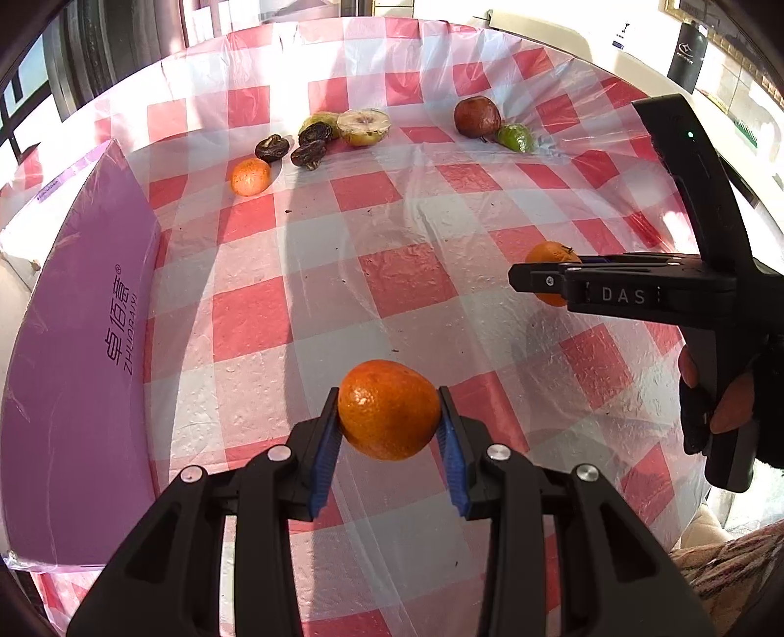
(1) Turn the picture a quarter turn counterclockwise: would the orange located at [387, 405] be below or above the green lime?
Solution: below
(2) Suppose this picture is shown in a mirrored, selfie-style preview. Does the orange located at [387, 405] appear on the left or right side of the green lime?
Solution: right
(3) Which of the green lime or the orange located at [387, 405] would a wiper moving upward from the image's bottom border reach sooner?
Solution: the orange
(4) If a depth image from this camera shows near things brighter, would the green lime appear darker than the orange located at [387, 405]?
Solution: yes
